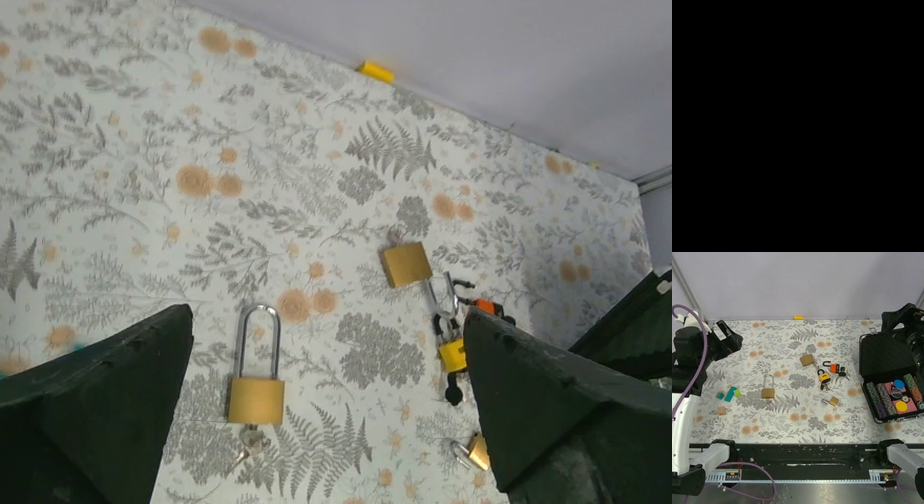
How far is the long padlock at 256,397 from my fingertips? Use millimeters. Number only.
342
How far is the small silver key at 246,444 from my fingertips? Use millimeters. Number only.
364
